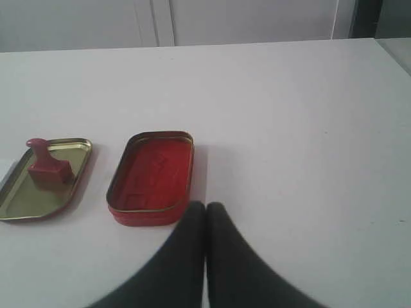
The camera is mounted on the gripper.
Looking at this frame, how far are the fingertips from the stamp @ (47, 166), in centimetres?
around 32.4 centimetres
